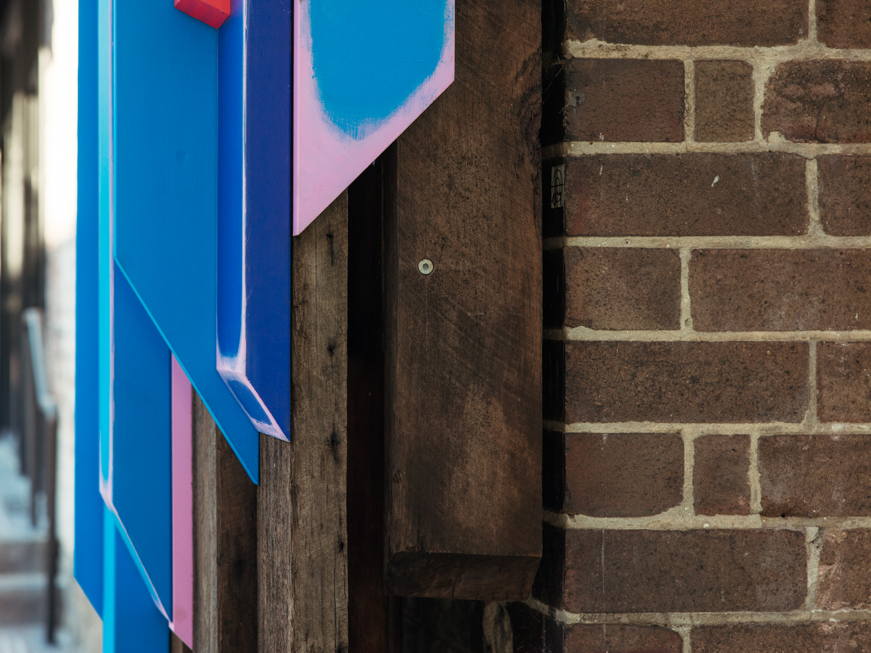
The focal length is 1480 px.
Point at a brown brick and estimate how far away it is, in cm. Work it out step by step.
Pixel: (687, 4)
Endpoints: (567, 2), (807, 7)
Size in the image = sqrt((807 - 567)^2 + (7 - 2)^2) = 240 px
True size: about 22.5 cm
Depth = focal length * true size / size in the image = 1480 * 22.5 / 240 = 138.8 cm
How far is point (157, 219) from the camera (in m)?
1.345
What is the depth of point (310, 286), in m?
1.358
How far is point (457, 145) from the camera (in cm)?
137.7
